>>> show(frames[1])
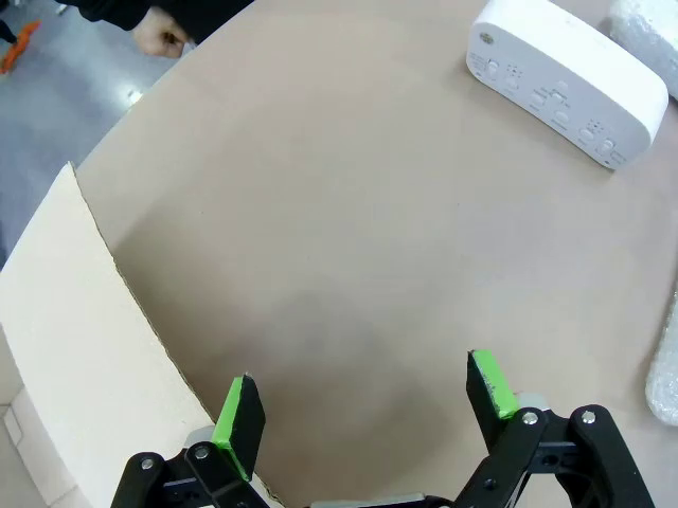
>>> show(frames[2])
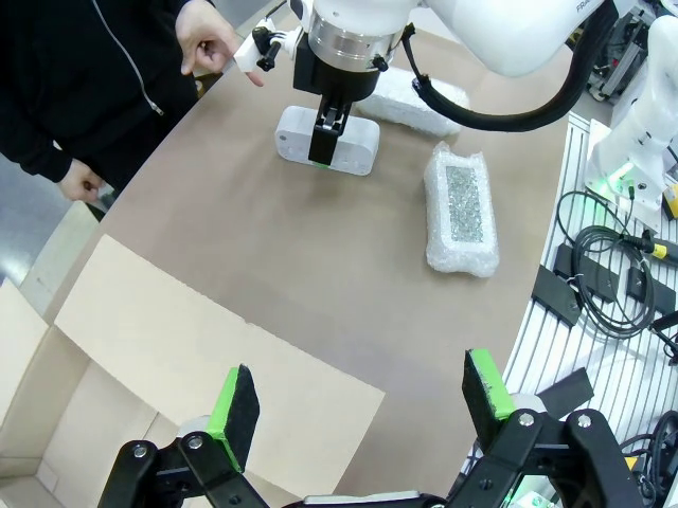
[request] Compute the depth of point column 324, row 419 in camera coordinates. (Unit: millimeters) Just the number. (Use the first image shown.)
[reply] 247
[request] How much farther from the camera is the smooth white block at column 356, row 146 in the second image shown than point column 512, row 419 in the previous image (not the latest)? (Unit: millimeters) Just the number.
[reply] 381
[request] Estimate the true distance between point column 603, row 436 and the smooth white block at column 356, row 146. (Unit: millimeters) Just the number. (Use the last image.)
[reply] 446
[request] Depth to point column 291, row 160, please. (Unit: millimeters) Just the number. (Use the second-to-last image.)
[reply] 268
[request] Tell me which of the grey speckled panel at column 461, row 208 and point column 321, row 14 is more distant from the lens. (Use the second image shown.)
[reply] grey speckled panel at column 461, row 208
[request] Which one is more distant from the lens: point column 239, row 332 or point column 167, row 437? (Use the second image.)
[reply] point column 167, row 437
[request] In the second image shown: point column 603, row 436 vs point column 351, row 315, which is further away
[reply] point column 351, row 315
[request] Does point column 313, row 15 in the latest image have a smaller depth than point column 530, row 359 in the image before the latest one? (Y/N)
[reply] N.
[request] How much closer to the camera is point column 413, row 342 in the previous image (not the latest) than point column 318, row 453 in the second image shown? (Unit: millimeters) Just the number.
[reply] 63
